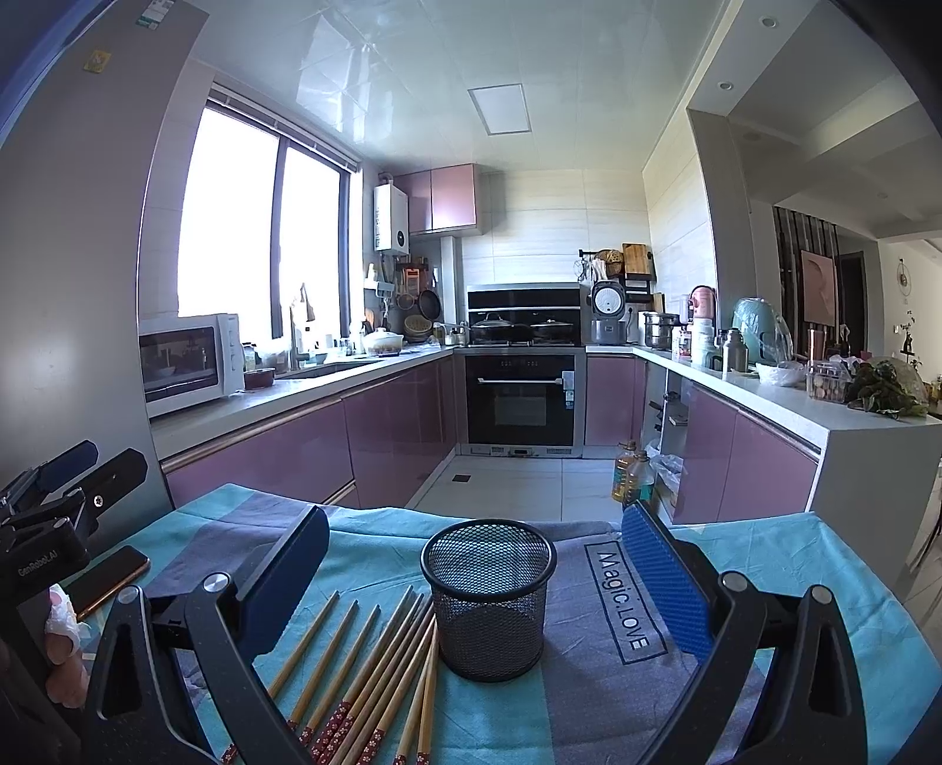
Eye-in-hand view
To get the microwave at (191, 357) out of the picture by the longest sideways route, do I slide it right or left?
right
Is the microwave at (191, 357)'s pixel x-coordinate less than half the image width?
yes
